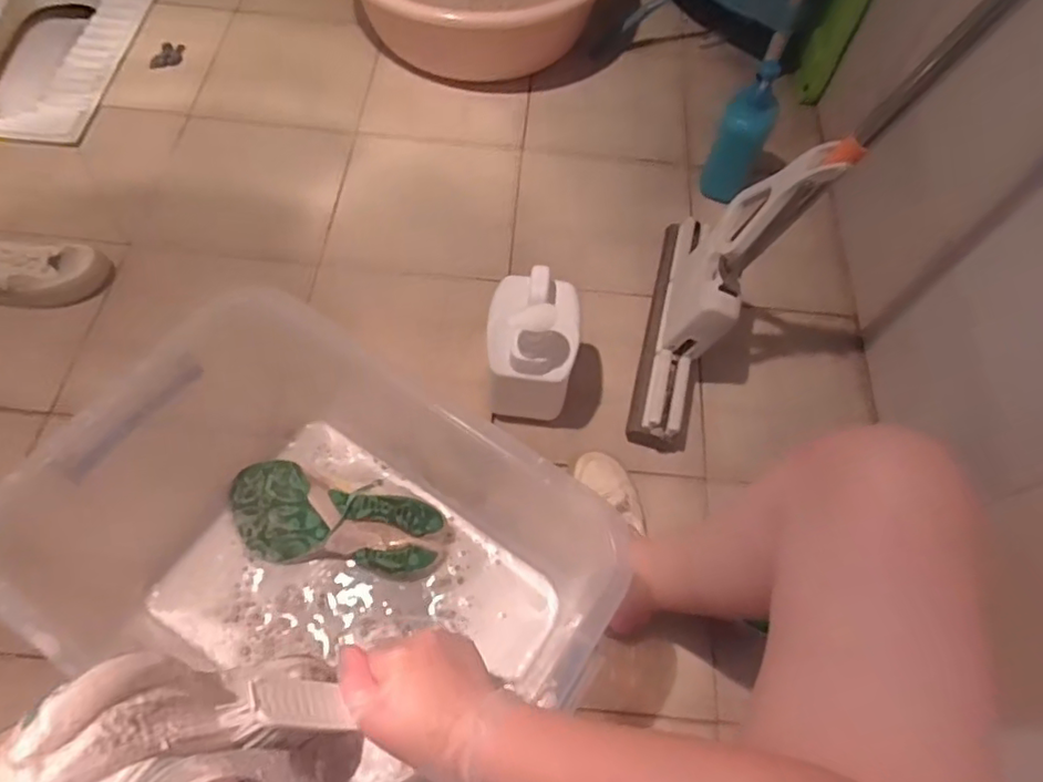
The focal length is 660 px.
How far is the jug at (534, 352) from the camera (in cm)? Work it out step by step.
Opposite edges: (538, 264), (538, 421)
Actual span ≈ 21.1 cm
Span in the image = 421 - 264 = 157 px
Depth = focal length · actual span / span in the image = 660 · 21.1 / 157 = 88.7 cm
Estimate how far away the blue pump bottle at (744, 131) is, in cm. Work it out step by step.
Opposite edges: (772, 60), (715, 202)
Actual span ≈ 24.7 cm
Span in the image = √((772 - 715)² + (202 - 60)²) = 153 px
Depth = focal length · actual span / span in the image = 660 · 24.7 / 153 = 106.5 cm
